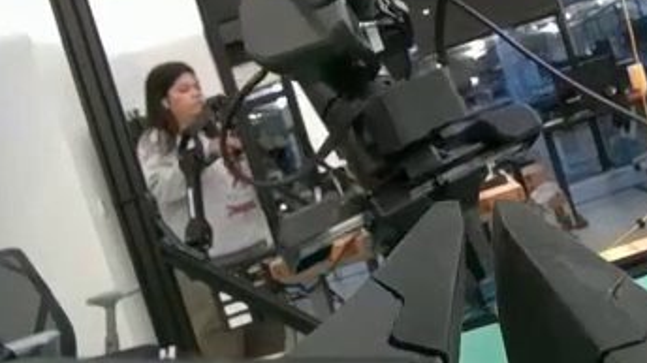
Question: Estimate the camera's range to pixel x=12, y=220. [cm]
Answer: Depth: 362.2 centimeters.

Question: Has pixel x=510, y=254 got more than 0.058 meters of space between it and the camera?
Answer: Yes.

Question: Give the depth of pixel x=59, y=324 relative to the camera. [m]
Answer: Around 2.732 meters.

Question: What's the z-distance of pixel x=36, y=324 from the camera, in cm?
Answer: Estimated at 269.2 centimeters.

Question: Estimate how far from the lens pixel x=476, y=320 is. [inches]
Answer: Estimated at 29.7 inches.

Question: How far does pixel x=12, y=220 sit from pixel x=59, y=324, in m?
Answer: roughly 1.131 meters

